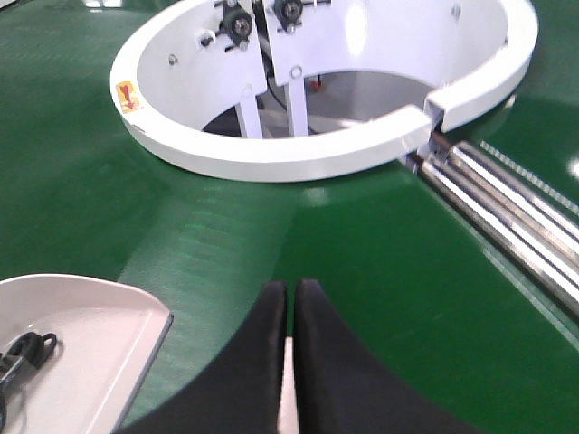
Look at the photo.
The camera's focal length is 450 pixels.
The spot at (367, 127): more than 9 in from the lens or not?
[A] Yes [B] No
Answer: [A]
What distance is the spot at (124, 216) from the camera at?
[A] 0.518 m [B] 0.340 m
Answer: [A]
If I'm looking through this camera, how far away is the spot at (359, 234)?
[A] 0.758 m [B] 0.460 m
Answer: [B]
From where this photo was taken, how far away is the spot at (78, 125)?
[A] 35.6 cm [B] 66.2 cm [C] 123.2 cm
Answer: [B]
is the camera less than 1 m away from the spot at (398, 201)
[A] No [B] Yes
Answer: [B]
